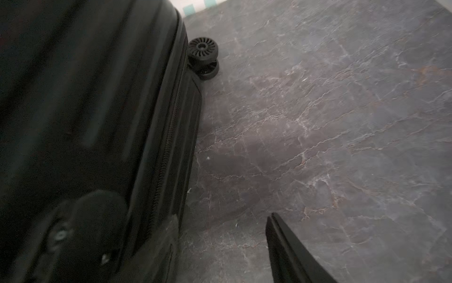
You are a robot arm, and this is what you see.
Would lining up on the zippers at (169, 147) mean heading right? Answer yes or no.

no

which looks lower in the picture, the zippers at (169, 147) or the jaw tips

the jaw tips

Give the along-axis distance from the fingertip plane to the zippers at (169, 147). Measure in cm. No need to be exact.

8 centimetres

